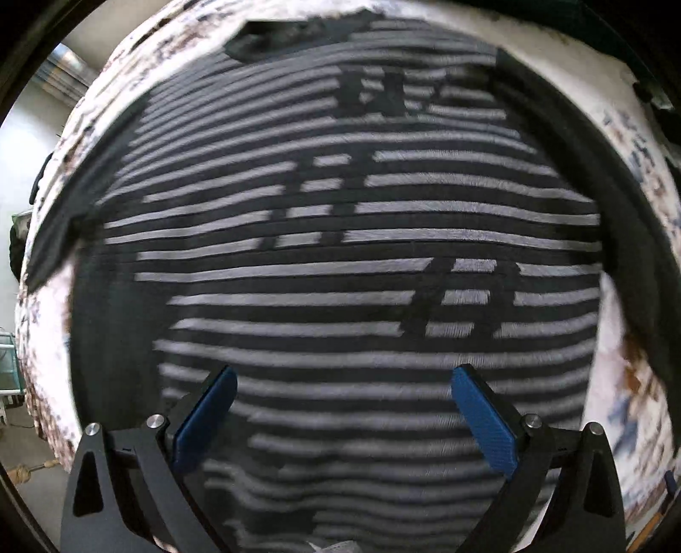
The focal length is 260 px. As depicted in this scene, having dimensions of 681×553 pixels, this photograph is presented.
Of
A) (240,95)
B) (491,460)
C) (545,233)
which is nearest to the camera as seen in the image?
(491,460)

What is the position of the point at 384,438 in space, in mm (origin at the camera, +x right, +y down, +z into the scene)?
(21, 78, 118)

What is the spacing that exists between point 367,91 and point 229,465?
269mm

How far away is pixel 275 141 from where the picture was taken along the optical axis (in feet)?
0.493

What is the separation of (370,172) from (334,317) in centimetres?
8.3

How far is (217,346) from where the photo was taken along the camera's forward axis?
14.0 cm

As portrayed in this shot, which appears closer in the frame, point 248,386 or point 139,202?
point 248,386

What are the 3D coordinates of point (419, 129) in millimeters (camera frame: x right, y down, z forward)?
(46, -96, 132)

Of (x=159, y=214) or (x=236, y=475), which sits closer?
(x=236, y=475)

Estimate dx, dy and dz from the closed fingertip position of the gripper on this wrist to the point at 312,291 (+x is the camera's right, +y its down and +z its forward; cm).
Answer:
(-1.6, -3.3, 0.3)

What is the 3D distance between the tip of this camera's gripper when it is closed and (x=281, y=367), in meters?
0.034

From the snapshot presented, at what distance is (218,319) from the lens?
0.142 meters

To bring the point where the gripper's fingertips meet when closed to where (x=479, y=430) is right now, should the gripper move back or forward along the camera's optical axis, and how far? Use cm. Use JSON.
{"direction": "back", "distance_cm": 5.2}

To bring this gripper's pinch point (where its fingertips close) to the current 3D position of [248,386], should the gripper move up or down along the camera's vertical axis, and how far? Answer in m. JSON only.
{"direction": "down", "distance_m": 0.022}

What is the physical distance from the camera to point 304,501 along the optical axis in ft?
0.388

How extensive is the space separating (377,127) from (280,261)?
0.331 ft

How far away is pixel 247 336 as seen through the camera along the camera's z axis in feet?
0.450

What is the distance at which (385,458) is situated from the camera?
0.381 feet

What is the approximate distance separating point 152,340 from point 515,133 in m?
0.291

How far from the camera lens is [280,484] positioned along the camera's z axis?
122 millimetres

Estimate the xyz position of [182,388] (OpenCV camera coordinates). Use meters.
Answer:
(-0.110, 0.068, 0.142)

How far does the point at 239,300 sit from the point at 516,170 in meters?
0.182

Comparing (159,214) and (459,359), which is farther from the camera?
(159,214)

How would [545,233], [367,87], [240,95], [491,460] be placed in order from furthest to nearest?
1. [240,95]
2. [367,87]
3. [545,233]
4. [491,460]

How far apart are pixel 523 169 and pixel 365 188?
0.100 m

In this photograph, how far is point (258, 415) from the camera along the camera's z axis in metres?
0.131

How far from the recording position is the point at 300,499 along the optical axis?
4.68 inches
